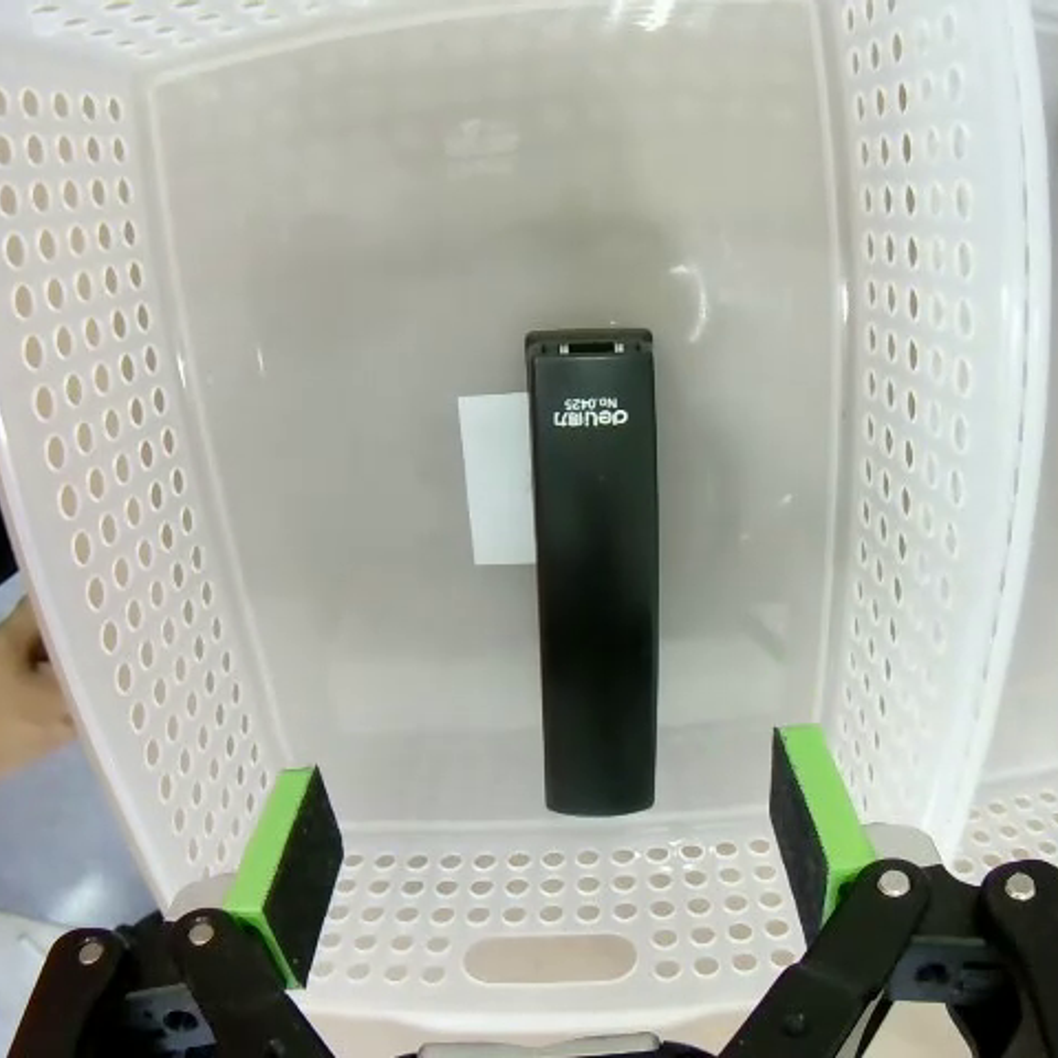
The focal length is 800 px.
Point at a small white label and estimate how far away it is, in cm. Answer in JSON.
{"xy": [497, 477], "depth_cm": 22.2}
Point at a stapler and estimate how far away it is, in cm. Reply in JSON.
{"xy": [594, 571], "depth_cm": 18.2}
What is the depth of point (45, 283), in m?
0.16
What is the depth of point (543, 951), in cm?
22.8
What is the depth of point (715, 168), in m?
0.18
